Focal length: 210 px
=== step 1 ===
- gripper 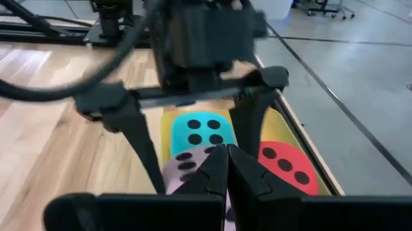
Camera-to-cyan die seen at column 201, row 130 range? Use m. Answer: 0.26
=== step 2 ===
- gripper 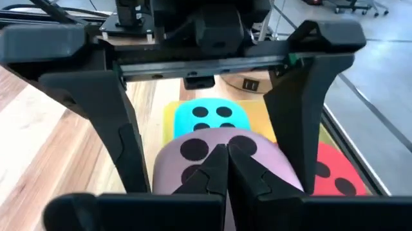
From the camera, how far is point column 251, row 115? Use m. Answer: 0.35
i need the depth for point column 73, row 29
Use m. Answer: 0.09
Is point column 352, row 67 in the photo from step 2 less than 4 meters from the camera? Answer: Yes
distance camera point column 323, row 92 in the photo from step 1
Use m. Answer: 2.11
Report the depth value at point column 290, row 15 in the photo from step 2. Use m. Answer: 3.33
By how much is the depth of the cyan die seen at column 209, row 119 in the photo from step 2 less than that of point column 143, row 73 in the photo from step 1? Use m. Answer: 0.28
